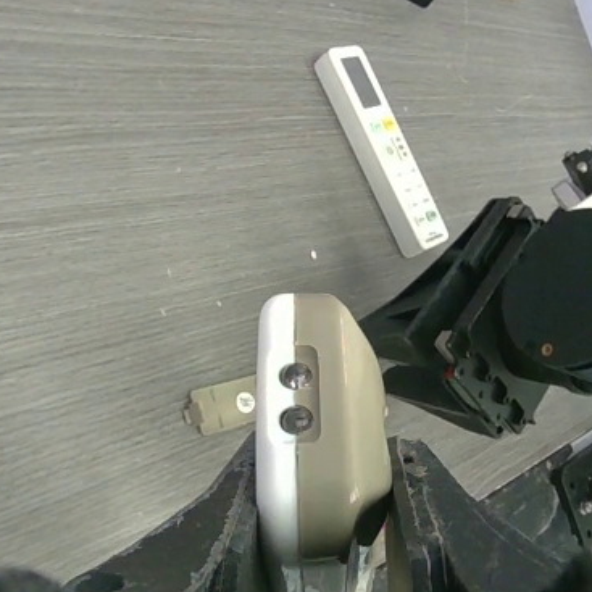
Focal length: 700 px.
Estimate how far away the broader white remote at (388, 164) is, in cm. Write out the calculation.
True span ≈ 14.9 cm
Endpoints: (334, 49), (428, 249)
Apparent span = √((428 - 334)² + (249 - 49)²) = 221 px
Depth = focal length · true span / apparent span = 700 · 14.9 / 221 = 47.2 cm
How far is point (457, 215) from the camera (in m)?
0.547
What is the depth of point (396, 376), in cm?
41.5
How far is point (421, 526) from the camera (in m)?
0.098
